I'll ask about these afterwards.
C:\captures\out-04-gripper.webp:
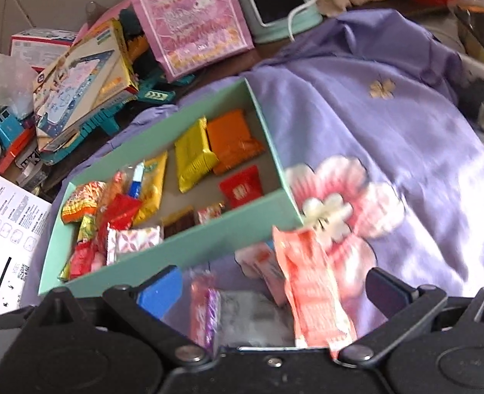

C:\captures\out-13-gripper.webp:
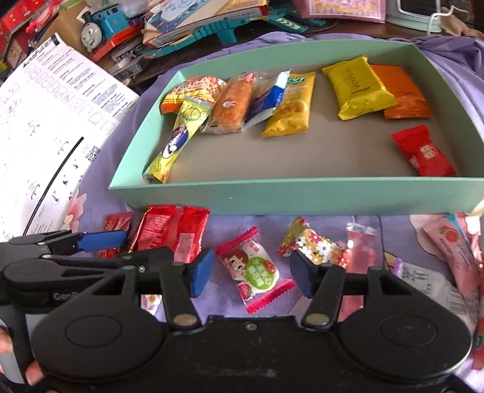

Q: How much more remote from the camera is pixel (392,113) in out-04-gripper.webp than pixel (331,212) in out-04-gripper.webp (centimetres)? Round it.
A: Along the optical axis, pixel (392,113) in out-04-gripper.webp is offset behind pixel (331,212) in out-04-gripper.webp by 5 cm.
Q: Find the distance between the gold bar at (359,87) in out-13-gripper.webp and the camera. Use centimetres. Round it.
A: By my estimate, the gold bar at (359,87) in out-13-gripper.webp is 22 cm from the camera.
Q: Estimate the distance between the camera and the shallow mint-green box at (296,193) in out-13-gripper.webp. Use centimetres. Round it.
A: The z-distance from the camera to the shallow mint-green box at (296,193) in out-13-gripper.webp is 16 cm.
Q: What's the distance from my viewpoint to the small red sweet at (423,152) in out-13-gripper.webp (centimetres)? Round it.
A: By my estimate, the small red sweet at (423,152) in out-13-gripper.webp is 16 cm from the camera.
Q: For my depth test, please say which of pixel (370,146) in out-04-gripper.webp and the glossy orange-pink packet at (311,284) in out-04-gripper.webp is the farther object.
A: Of the pair pixel (370,146) in out-04-gripper.webp and the glossy orange-pink packet at (311,284) in out-04-gripper.webp, the one farther out is pixel (370,146) in out-04-gripper.webp.
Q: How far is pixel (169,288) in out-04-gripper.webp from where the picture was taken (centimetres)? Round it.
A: The camera sees pixel (169,288) in out-04-gripper.webp at a depth of 12 cm.
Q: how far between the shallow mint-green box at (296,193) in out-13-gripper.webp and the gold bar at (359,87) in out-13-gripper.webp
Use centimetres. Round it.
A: The real-world distance between the shallow mint-green box at (296,193) in out-13-gripper.webp and the gold bar at (359,87) in out-13-gripper.webp is approximately 17 cm.
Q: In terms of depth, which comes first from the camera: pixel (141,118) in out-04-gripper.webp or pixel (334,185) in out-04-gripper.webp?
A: Out of pixel (141,118) in out-04-gripper.webp and pixel (334,185) in out-04-gripper.webp, closest to the camera is pixel (334,185) in out-04-gripper.webp.
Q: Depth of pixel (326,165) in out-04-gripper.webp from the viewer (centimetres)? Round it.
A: Pixel (326,165) in out-04-gripper.webp is at a depth of 31 cm.
